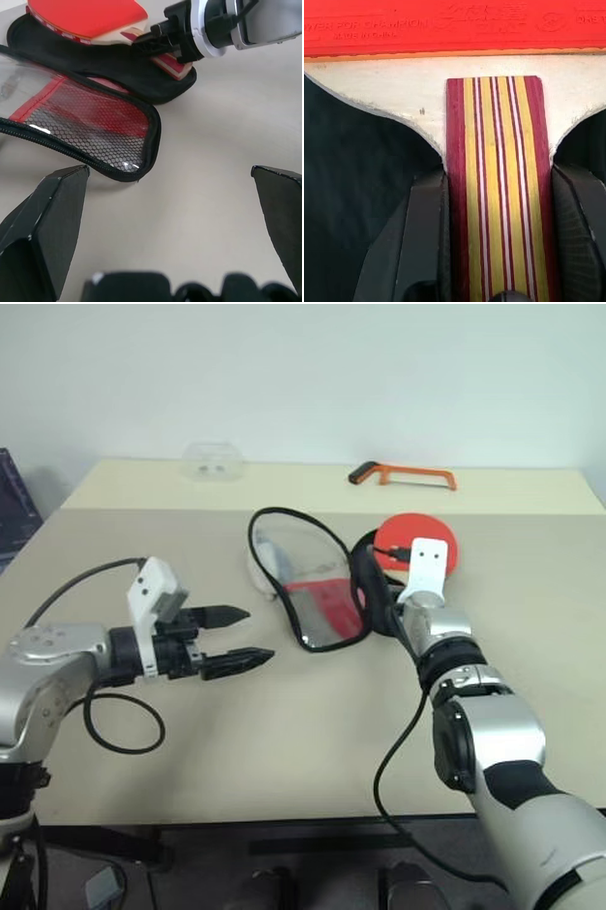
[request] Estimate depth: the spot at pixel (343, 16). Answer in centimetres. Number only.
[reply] 10.7
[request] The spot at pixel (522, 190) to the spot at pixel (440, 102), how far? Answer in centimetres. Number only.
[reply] 3.1
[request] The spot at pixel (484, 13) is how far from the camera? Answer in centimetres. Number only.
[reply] 10.5
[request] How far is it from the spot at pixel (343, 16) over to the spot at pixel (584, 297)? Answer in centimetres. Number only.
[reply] 9.2
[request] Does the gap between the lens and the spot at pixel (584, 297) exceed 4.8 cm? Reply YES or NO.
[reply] YES
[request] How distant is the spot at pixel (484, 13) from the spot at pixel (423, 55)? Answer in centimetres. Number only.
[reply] 2.1
